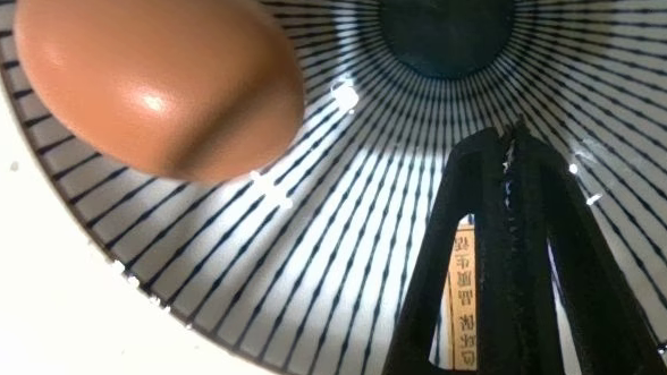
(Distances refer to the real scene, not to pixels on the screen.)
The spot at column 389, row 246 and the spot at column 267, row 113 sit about 2 inches from each other.
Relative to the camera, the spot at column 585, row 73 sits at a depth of 6 inches.
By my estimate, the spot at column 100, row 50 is 6 inches from the camera.
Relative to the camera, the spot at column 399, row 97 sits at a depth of 7 inches.
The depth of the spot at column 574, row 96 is 6 inches.
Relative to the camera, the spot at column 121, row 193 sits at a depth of 7 inches.
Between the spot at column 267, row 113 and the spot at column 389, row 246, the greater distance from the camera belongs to the spot at column 389, row 246.
